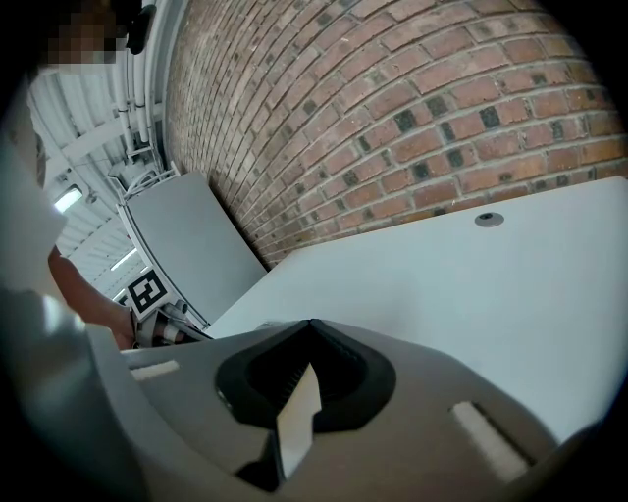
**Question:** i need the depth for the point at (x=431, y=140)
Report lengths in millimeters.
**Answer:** I'd say 224 millimeters.

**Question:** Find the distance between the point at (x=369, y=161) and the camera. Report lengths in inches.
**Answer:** The point at (x=369, y=161) sits about 13.0 inches away.

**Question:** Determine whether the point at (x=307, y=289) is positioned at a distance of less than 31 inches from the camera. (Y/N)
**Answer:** Y

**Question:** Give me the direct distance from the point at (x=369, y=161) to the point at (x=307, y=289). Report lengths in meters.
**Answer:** Around 0.362 meters.

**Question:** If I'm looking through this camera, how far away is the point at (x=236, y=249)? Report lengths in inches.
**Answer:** Roughly 34.5 inches from the viewpoint.

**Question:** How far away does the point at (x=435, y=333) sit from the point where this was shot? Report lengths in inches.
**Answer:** It's roughly 4.8 inches from the lens.

